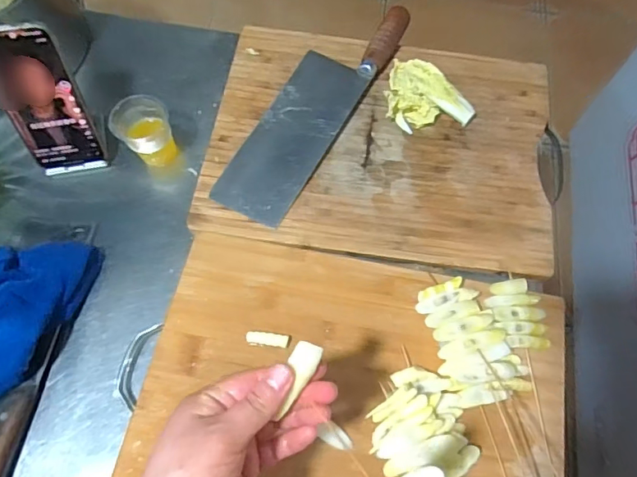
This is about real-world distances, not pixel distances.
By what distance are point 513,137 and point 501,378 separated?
29.5 centimetres

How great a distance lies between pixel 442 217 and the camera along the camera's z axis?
53.6cm

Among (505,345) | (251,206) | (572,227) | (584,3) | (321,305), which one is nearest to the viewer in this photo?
(505,345)

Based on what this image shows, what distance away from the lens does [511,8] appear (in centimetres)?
191.9

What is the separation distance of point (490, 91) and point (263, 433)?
1.597 feet

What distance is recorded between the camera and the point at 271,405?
30.3 cm

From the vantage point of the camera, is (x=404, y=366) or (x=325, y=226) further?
(x=325, y=226)

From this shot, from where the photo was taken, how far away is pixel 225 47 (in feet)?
2.09

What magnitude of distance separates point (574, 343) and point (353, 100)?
1.01 meters

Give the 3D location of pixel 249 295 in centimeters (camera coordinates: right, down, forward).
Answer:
(-6.9, 5.8, 49.5)

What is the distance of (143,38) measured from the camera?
0.64m

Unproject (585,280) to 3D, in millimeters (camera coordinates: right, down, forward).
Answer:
(700, 111, 1224)

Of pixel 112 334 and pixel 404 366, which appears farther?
pixel 112 334

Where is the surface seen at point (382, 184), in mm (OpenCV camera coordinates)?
(74, -62, 556)

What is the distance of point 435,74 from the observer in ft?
1.92

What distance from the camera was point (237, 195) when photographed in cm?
54.4

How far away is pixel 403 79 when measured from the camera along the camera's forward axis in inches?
23.72

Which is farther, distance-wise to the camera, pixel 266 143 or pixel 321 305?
pixel 266 143

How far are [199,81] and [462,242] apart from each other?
38.6 cm

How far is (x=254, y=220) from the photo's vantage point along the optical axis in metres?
0.54

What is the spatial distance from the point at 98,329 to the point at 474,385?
38.0cm

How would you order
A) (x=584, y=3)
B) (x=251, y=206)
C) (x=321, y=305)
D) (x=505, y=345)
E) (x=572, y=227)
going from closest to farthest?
1. (x=505, y=345)
2. (x=321, y=305)
3. (x=251, y=206)
4. (x=572, y=227)
5. (x=584, y=3)

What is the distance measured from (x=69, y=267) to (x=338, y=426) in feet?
1.02
